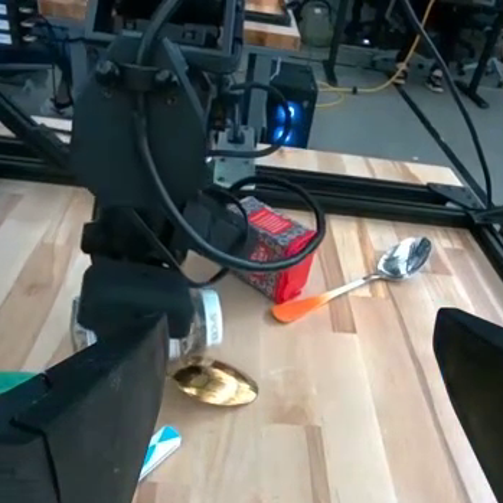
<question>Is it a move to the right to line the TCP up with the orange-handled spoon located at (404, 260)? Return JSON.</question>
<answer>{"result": true}</answer>
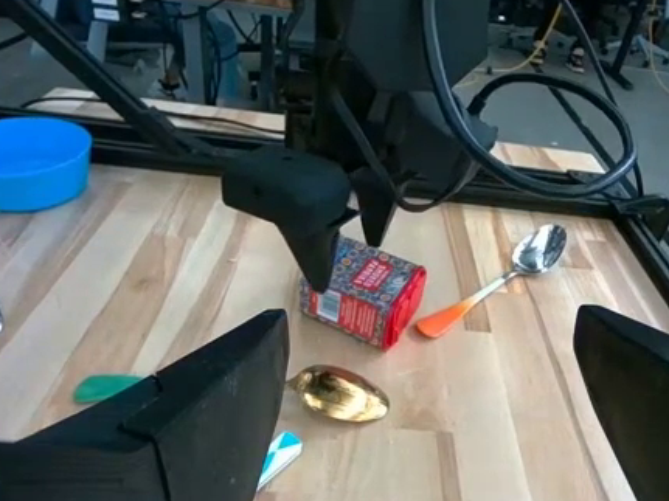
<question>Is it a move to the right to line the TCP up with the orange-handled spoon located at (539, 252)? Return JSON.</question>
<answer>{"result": true}</answer>
